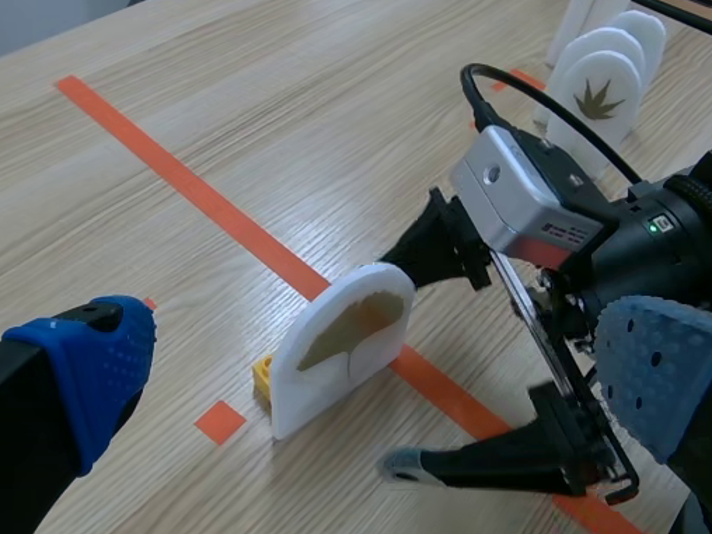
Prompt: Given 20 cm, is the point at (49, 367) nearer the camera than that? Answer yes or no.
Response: Yes.

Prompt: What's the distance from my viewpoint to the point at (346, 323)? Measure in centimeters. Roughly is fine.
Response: 26

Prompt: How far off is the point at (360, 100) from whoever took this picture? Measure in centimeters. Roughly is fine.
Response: 48

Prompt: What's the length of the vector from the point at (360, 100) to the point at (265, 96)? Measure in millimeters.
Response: 82

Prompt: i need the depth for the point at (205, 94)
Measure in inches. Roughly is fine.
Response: 18

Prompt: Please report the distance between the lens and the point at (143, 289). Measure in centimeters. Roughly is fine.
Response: 34

